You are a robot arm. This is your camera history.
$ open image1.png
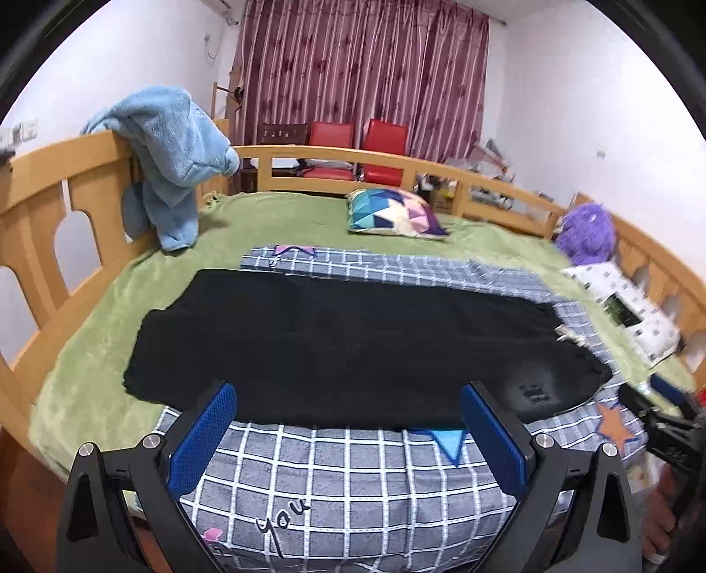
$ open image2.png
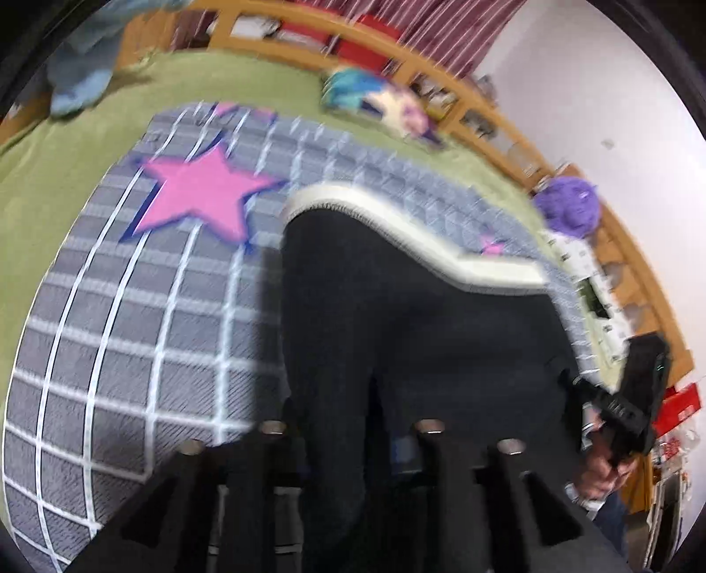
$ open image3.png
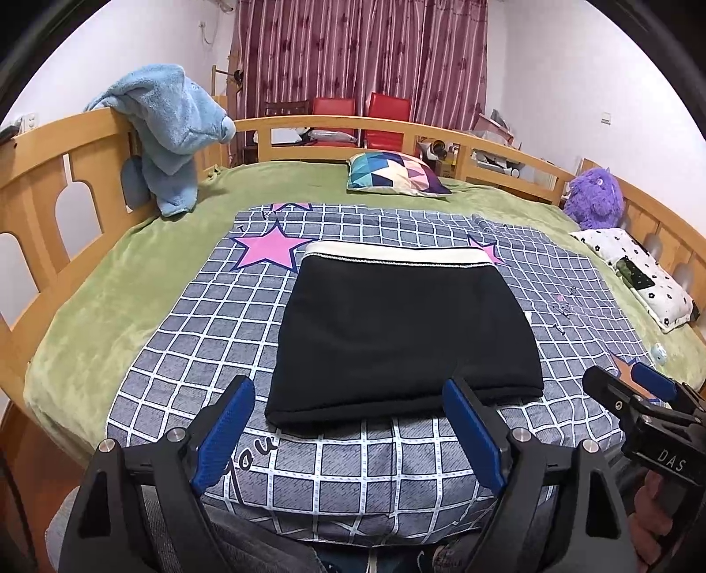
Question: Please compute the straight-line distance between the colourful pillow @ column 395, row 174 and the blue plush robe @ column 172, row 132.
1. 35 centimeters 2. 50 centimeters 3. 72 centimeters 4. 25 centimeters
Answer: 3. 72 centimeters

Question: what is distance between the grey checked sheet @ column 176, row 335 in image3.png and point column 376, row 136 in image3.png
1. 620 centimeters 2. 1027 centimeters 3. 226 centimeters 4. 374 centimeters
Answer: 3. 226 centimeters

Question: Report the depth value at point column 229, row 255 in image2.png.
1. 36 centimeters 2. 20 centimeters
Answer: 2. 20 centimeters

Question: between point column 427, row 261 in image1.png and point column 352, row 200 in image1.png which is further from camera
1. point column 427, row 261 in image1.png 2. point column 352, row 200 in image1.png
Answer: 2. point column 352, row 200 in image1.png

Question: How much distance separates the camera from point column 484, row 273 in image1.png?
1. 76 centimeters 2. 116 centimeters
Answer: 1. 76 centimeters

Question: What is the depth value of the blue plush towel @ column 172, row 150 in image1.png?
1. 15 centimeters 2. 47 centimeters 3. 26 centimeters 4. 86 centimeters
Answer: 2. 47 centimeters

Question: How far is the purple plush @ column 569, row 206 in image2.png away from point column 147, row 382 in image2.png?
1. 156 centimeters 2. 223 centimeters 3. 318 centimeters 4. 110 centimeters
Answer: 1. 156 centimeters

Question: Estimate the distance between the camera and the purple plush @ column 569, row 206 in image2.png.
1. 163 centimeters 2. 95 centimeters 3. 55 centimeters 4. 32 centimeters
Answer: 2. 95 centimeters

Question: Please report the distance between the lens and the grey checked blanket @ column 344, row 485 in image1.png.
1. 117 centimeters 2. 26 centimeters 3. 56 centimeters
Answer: 2. 26 centimeters

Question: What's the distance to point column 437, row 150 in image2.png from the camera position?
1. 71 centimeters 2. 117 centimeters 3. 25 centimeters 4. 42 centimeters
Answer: 1. 71 centimeters

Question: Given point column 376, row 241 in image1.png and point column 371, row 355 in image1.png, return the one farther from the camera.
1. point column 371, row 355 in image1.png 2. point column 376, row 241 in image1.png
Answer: 2. point column 376, row 241 in image1.png

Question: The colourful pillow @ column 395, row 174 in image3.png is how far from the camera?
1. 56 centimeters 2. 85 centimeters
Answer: 2. 85 centimeters

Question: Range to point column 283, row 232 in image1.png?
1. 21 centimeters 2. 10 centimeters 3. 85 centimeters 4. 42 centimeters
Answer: 3. 85 centimeters

